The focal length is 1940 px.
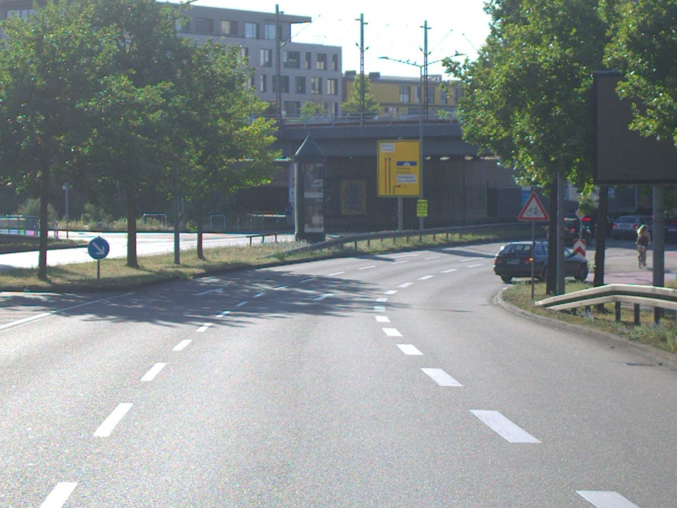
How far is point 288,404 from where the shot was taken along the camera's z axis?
60.8ft

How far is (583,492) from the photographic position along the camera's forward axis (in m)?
12.3

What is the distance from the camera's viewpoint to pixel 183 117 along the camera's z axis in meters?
61.4

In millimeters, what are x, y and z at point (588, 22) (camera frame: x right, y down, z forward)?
(5167, -4748, 40337)

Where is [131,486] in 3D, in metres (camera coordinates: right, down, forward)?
(-1.29, 1.45, 12.06)

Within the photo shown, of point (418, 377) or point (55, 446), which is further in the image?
point (418, 377)

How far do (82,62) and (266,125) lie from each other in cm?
2517

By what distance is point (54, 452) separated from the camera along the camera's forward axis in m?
13.9

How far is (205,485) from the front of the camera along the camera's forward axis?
12271 millimetres

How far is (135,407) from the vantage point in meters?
17.8

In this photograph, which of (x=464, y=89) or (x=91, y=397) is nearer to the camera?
(x=91, y=397)

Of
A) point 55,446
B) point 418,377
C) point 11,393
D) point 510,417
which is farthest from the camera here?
point 418,377

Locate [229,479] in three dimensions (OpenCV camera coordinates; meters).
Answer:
(-0.71, 1.46, 12.57)

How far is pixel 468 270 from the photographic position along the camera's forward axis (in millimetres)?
73344

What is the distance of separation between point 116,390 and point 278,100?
57106 millimetres

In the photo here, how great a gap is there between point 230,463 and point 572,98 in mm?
29004

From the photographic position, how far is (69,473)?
1262cm

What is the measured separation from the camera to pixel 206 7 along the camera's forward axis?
65578 millimetres

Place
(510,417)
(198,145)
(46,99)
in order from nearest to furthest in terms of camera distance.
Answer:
(510,417), (46,99), (198,145)

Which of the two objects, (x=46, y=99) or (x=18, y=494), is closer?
(x=18, y=494)

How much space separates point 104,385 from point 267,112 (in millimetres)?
55780

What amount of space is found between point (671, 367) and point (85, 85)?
29.0 metres

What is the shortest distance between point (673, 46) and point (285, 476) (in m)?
16.8
